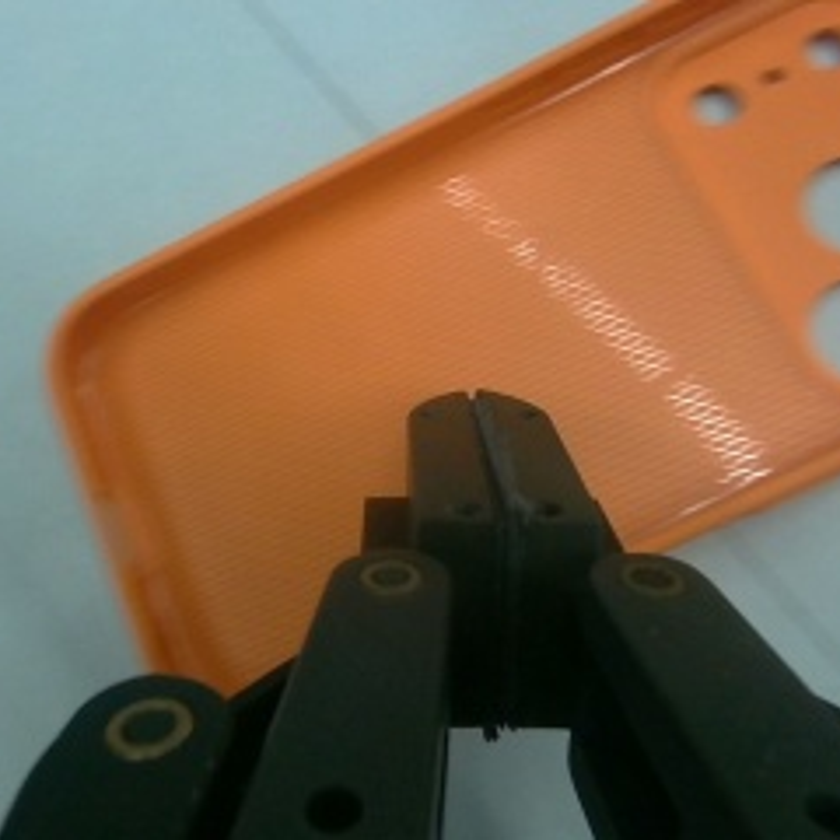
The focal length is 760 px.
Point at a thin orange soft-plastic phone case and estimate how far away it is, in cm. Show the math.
Pixel: (565, 253)
Opposite edges: (479, 92), (695, 532)
Apparent span = √((695 - 479)² + (532 - 92)²) = 490 px
Physical span ≈ 8.0 cm
Distance = focal length × physical span / apparent span = 760 × 8.0 / 490 = 12.4 cm
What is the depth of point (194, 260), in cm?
13.1
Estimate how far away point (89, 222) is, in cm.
13.7
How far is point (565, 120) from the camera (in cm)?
12.9
